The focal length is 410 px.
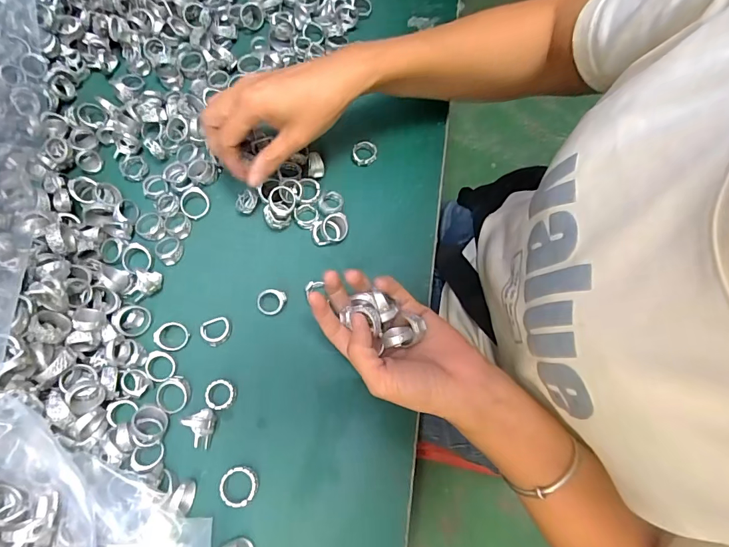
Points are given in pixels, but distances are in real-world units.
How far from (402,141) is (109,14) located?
32.9 centimetres

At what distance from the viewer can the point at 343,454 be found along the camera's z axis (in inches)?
12.59

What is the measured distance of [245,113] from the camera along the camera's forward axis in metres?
0.298

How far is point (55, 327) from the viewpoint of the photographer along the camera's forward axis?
0.309 metres

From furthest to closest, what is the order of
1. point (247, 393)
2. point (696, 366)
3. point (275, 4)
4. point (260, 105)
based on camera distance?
point (275, 4), point (247, 393), point (260, 105), point (696, 366)

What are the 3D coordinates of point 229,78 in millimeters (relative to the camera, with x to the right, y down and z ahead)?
(-139, -200, 420)

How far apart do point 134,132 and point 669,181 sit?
429 millimetres

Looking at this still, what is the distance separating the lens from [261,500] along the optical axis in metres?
0.311

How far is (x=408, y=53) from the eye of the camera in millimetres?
325

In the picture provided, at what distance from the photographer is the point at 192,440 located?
0.318 metres

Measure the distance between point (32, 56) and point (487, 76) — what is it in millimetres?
431

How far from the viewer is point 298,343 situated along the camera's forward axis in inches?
13.50

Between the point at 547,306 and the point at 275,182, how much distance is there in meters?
0.252

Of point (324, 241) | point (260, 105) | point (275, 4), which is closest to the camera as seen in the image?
point (260, 105)

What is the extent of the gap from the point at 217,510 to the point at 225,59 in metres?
0.414

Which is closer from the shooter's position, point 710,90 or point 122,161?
point 710,90

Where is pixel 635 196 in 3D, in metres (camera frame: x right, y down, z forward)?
(0.143, -0.041, 0.223)

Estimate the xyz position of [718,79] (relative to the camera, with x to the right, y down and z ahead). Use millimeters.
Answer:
(171, -94, 205)

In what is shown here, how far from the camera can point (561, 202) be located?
26.4 centimetres

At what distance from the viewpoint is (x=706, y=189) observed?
0.197 metres

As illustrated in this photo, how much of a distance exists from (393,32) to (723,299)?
1.375 feet

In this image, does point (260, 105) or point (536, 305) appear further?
point (260, 105)

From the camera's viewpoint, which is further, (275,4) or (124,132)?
(275,4)
